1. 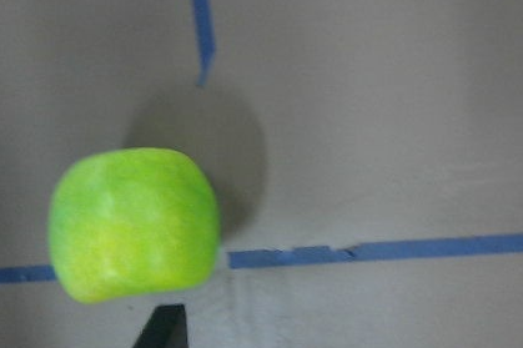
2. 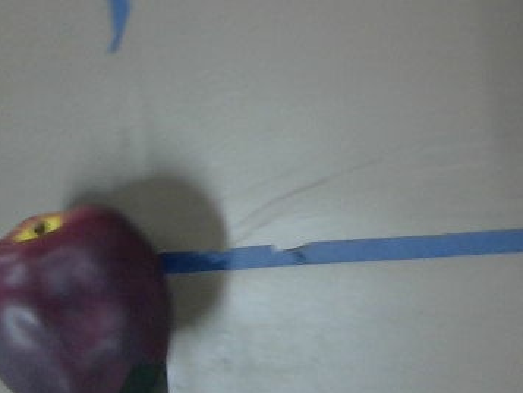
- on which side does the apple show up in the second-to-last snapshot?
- Left
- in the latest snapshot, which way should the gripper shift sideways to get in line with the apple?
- Left
